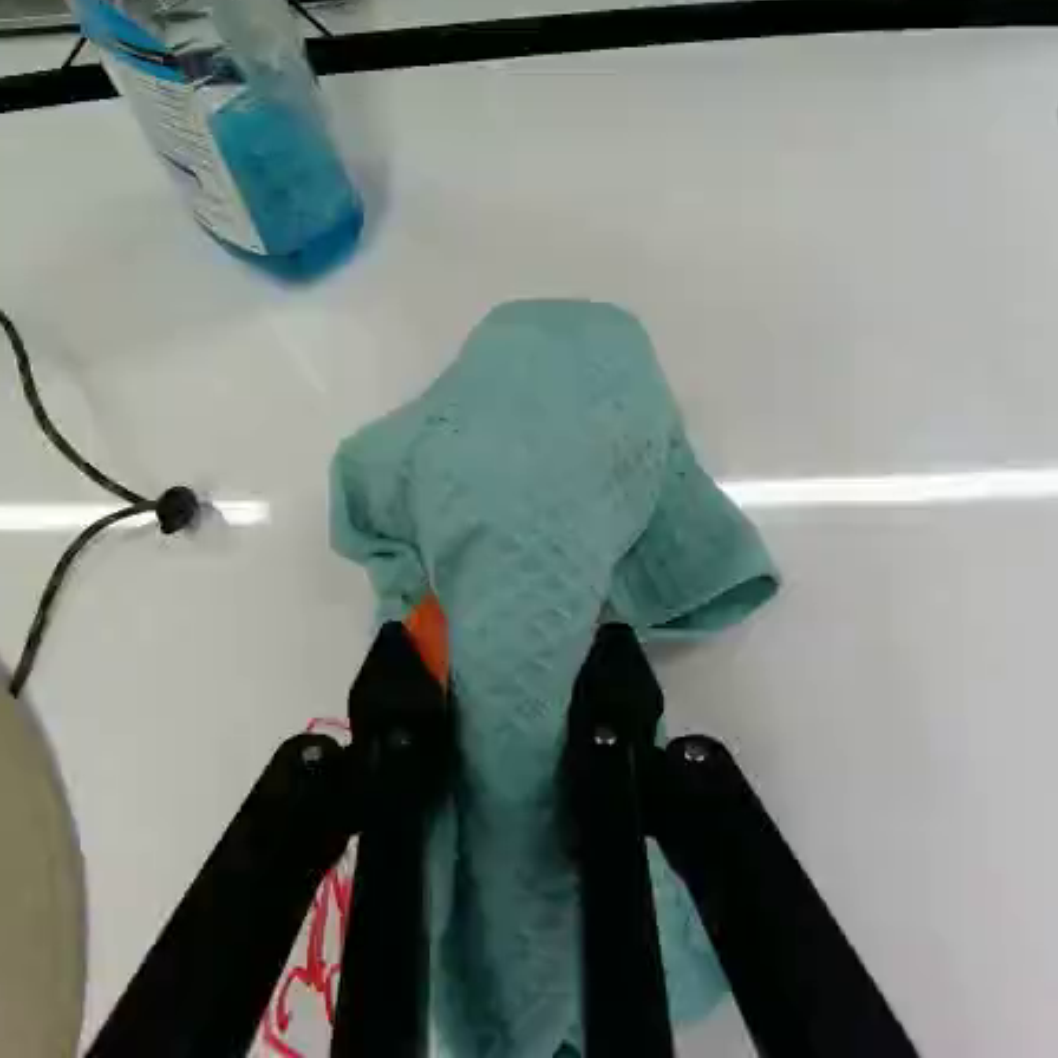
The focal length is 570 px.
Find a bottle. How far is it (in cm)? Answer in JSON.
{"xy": [180, 5], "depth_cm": 17.3}
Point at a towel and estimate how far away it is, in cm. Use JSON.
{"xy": [537, 492], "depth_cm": 12.3}
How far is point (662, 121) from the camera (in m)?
0.302
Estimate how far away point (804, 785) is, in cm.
18.5
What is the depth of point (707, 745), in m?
0.124
